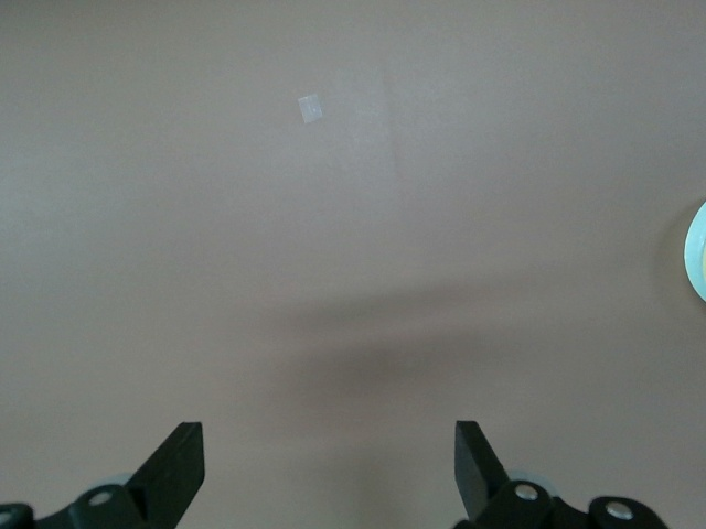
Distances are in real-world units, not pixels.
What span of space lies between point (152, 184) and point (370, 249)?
0.29 metres

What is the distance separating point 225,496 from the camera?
62.5cm

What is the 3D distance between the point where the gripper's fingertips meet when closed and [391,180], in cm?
40.5

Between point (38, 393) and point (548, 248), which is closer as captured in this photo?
point (548, 248)

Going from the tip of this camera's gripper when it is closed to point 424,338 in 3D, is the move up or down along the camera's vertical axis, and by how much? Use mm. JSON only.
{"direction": "down", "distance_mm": 29}

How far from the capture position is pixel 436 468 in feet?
1.95

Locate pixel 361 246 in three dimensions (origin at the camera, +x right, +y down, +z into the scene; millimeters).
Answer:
(6, -29, 544)

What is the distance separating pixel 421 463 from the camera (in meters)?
0.59

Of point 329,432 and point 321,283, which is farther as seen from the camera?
point 329,432

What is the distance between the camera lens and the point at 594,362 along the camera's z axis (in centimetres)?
55.1

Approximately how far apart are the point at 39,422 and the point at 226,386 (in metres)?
0.29

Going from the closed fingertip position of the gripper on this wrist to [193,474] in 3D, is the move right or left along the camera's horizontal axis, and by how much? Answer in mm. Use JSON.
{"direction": "left", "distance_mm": 44}

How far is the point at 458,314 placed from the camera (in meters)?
0.55

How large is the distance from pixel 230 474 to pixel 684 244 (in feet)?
2.23

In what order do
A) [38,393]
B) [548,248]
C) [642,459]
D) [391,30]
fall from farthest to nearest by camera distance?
[38,393] > [642,459] > [548,248] > [391,30]

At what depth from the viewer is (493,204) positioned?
524 millimetres

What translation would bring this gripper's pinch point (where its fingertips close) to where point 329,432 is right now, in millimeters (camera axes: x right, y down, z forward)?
(-28, 166, 431)

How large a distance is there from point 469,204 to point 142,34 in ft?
1.47

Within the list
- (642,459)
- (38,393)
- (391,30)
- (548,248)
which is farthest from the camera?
(38,393)

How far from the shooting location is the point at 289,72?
512mm

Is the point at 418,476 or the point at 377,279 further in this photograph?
the point at 418,476

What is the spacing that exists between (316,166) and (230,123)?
0.12 metres

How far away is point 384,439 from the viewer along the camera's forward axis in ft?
1.94

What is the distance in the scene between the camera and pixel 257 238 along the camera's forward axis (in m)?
0.55

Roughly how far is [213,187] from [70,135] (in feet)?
0.65

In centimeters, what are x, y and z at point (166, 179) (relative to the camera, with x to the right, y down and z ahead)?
(-24.4, -11.6, 54.6)

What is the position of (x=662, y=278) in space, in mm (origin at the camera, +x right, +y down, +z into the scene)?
(380, 11, 526)
